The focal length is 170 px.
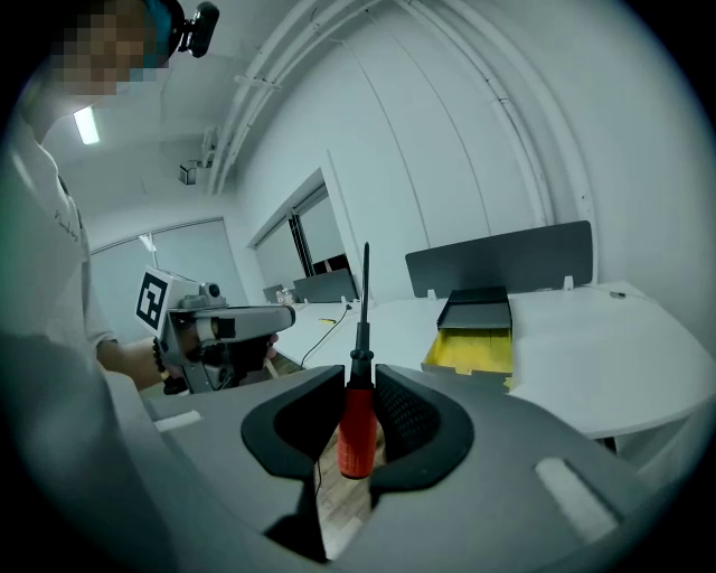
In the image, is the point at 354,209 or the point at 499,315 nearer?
the point at 499,315

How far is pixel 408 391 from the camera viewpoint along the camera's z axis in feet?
0.235

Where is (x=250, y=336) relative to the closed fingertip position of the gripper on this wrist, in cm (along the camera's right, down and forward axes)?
(-10.5, 0.1, 4.4)

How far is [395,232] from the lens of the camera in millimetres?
928

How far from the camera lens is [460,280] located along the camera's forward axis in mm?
682

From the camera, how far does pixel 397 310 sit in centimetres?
81.9

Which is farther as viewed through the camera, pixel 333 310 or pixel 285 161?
pixel 285 161

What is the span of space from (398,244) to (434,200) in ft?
0.996

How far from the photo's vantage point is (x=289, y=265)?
6.557 feet

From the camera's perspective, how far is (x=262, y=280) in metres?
2.620

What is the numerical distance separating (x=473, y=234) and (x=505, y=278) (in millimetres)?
250

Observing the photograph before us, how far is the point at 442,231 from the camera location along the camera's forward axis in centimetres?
77.6

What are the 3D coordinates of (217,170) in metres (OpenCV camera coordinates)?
(-2.003, -1.584, 1.684)

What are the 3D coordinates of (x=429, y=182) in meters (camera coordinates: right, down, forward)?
(0.342, -0.498, 0.734)

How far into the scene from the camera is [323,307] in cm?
127.7

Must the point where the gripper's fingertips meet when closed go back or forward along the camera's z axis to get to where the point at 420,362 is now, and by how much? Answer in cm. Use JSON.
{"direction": "forward", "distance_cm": 31.6}

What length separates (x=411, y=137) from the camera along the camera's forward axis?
2.270ft

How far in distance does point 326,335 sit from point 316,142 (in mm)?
1369

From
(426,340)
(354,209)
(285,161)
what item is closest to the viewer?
(426,340)

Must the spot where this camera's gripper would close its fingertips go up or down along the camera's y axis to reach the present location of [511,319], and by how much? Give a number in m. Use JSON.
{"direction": "down", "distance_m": 0.041}

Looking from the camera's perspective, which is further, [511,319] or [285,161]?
[285,161]

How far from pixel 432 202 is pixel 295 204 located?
4.513ft

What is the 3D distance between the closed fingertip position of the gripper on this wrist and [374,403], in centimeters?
3.5

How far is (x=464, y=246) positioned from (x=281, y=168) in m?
1.742

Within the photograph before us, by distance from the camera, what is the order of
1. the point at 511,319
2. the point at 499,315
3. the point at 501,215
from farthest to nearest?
1. the point at 501,215
2. the point at 499,315
3. the point at 511,319

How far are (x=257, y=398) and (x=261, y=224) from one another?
7.801 ft

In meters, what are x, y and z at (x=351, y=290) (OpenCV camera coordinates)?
(-0.056, 0.049, 1.136)
